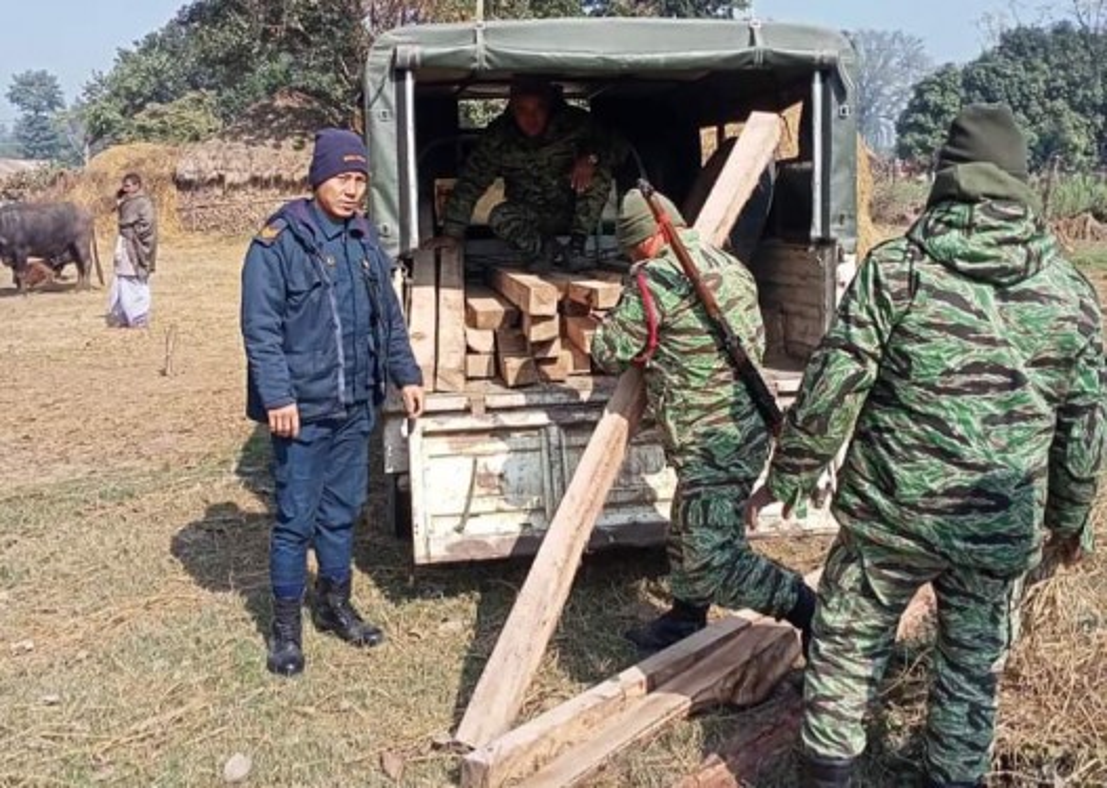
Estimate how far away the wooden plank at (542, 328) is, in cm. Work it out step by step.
Endpoints: (521, 328), (559, 328)
Physical span ≈ 15.5 cm
Span in the image = 559 − 521 = 38 px
Focal length ≈ 1180 px
Distance from the camera = focal length × physical span ÷ span in the image = 1180 × 15.5 ÷ 38 = 481.3 cm
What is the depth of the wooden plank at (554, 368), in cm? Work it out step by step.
Endpoints: (536, 366), (571, 366)
Physical span ≈ 14.5 cm
Span in the image = 571 − 536 = 35 px
Distance from the camera = focal length × physical span ÷ span in the image = 1180 × 14.5 ÷ 35 = 488.9 cm
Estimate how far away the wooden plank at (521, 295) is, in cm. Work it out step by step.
Endpoints: (491, 283), (560, 297)
Physical span ≈ 28.8 cm
Span in the image = √((560 − 491)² + (297 − 283)²) = 70 px
Distance from the camera = focal length × physical span ÷ span in the image = 1180 × 28.8 ÷ 70 = 485.5 cm
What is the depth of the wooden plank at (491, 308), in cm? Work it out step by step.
Endpoints: (464, 312), (518, 312)
Physical span ≈ 23.3 cm
Span in the image = 518 − 464 = 54 px
Distance from the camera = focal length × physical span ÷ span in the image = 1180 × 23.3 ÷ 54 = 509.1 cm
